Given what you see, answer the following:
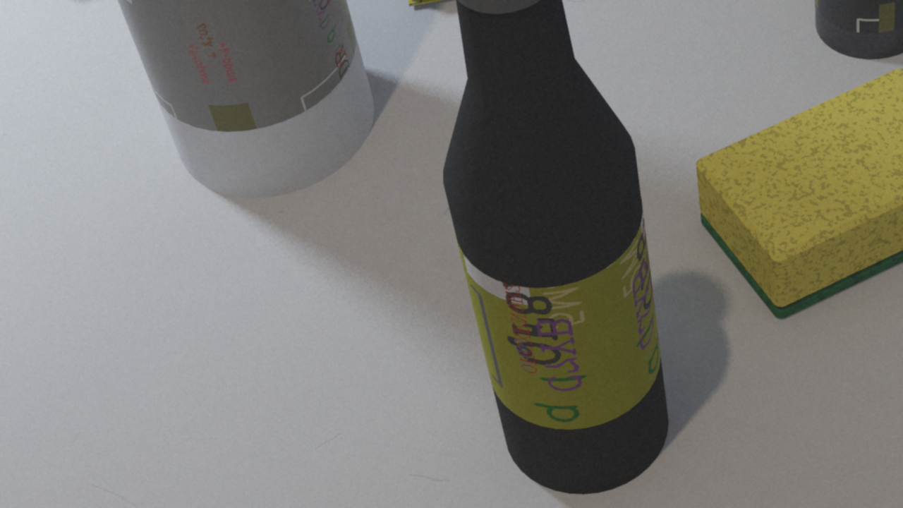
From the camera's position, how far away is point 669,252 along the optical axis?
2.319 feet

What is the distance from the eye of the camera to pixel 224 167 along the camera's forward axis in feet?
2.47

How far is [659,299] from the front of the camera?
2.273ft

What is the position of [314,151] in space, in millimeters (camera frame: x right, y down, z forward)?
(-57, -43, 751)

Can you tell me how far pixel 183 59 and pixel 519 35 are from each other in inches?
9.58

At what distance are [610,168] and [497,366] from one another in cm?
9.6

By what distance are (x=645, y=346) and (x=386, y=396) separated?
124mm

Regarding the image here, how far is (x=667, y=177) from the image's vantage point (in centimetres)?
73.3

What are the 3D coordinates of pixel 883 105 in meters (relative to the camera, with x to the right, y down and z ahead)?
(0.165, -0.057, 0.690)

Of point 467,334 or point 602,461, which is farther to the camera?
point 467,334

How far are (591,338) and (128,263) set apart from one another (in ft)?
0.82

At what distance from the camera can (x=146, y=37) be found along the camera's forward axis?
2.328 ft

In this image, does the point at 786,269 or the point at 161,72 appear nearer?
the point at 786,269

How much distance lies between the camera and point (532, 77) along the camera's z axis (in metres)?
0.51

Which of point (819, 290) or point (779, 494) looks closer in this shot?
point (779, 494)

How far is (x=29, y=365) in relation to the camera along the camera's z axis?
0.72m

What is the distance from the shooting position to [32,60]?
33.32 inches
